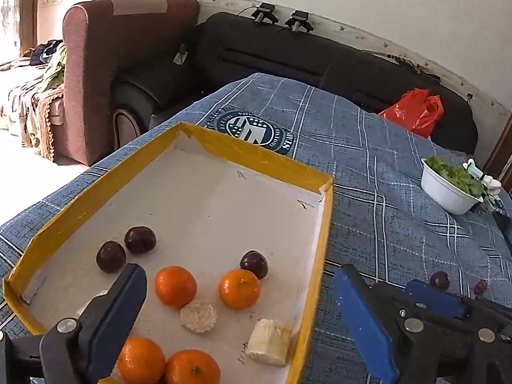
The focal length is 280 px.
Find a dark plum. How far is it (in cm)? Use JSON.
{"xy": [139, 238], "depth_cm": 23.8}
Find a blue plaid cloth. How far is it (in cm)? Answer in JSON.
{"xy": [387, 228], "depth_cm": 35.6}
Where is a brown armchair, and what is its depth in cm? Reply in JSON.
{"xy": [106, 33], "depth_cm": 103.0}
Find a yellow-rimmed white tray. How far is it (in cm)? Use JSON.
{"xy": [215, 197], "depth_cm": 33.3}
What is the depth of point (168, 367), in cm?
15.5
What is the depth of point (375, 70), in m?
1.347
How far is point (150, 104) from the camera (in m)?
1.232
